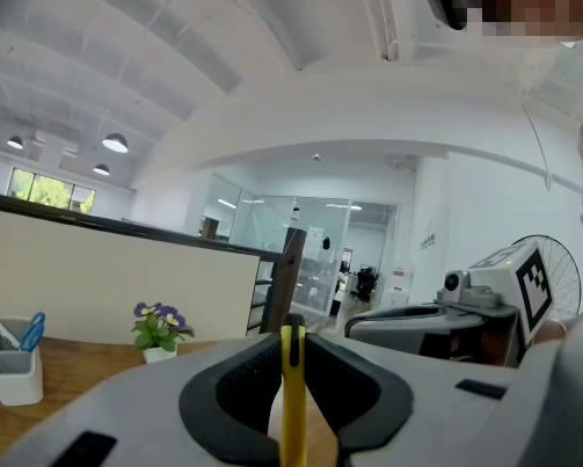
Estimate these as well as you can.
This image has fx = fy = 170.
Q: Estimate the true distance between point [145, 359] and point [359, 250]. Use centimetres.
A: I'd say 436.4 centimetres.
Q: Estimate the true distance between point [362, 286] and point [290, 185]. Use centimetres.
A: I'd say 303.2 centimetres.
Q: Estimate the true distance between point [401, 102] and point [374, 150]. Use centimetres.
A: I'd say 54.4 centimetres.
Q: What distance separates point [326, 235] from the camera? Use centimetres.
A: Looks like 347.6 centimetres.
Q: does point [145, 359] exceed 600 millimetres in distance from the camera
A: No.
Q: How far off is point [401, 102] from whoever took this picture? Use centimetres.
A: Its depth is about 127.8 centimetres.
